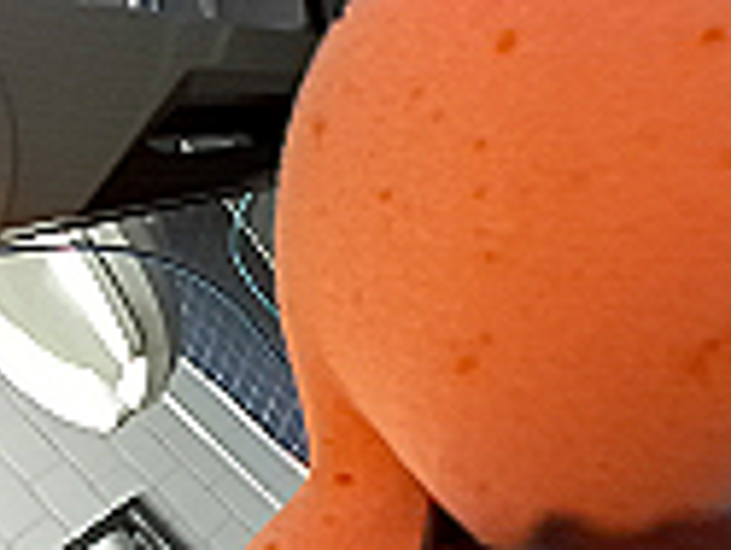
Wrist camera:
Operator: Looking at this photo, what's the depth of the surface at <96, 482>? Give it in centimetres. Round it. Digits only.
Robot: 98
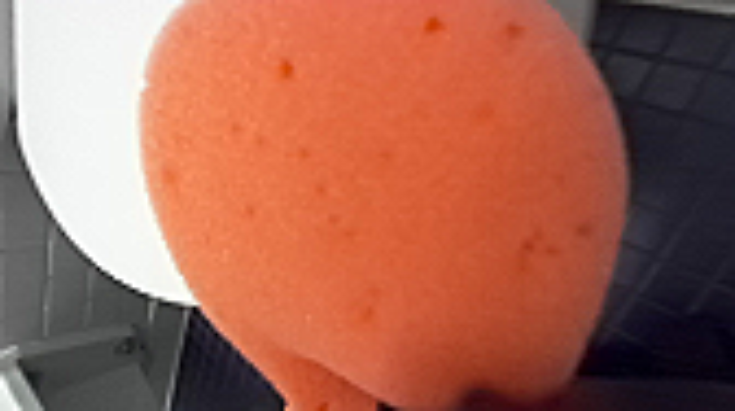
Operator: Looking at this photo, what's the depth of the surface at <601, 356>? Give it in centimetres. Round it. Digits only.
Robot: 46
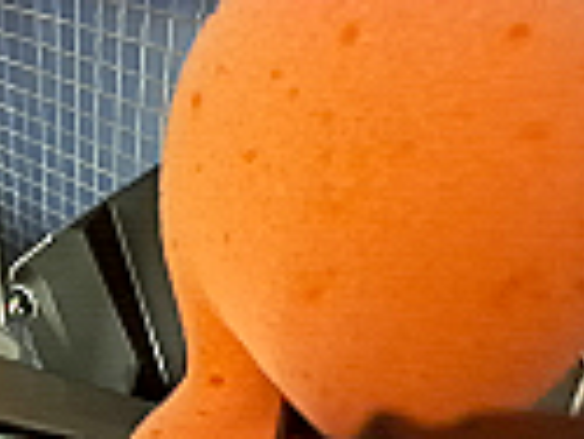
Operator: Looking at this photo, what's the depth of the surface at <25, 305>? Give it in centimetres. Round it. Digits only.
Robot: 54
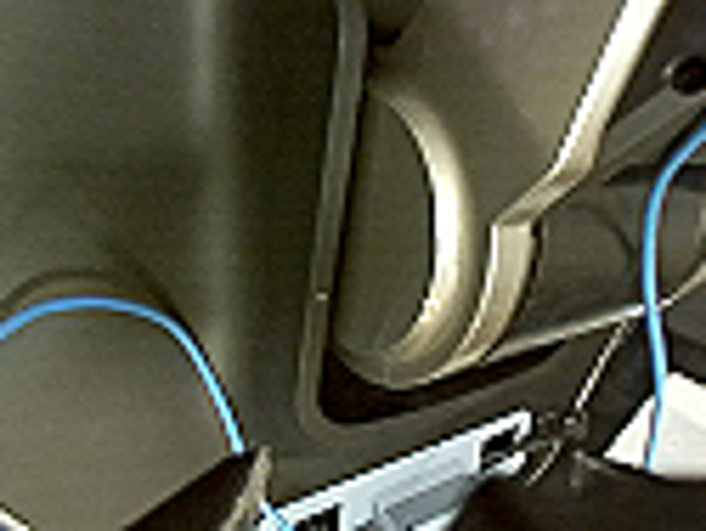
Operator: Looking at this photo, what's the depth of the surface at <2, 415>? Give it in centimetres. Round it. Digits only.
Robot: 16
